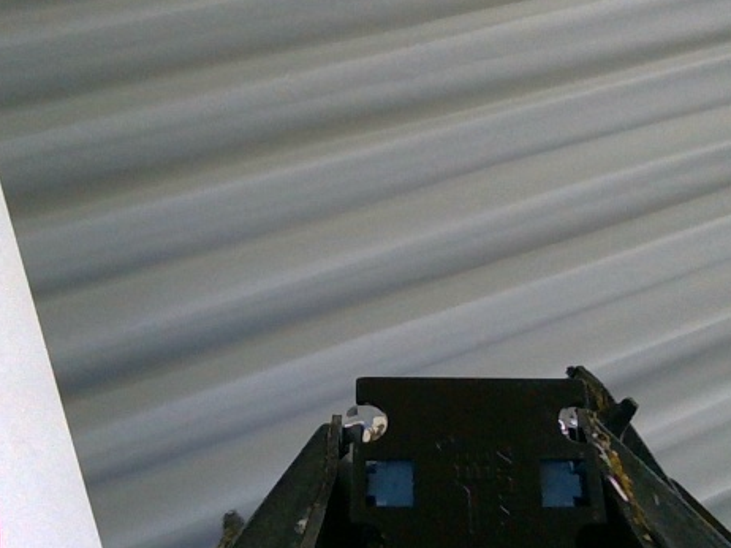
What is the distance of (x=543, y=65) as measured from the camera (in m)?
1.040

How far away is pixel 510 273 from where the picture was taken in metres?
0.981

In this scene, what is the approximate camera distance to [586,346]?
99.2cm

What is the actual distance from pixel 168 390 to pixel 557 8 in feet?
2.831

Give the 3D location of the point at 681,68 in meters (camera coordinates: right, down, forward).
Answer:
(0.553, -0.359, 1.100)

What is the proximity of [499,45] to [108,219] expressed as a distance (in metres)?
0.652

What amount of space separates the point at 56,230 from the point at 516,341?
0.674 meters

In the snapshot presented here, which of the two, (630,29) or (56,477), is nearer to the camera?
(56,477)

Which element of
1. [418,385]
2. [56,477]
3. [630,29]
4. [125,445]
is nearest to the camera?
[418,385]

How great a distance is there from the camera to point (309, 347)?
910 millimetres

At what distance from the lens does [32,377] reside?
0.607m

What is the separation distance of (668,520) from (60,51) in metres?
0.985

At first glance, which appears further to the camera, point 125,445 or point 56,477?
point 125,445

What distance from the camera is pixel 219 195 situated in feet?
2.978

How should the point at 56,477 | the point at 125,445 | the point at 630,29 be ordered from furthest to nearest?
the point at 630,29 > the point at 125,445 > the point at 56,477

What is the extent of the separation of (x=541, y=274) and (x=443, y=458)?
0.948 meters

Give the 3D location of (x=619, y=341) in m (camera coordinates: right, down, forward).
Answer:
(0.414, 0.109, 1.005)

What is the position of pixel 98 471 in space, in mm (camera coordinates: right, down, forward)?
(-357, 264, 843)

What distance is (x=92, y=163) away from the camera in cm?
87.8

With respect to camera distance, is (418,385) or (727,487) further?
(727,487)

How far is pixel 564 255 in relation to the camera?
100.4 centimetres

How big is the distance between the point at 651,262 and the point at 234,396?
704mm

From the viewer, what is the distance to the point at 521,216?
3.270ft
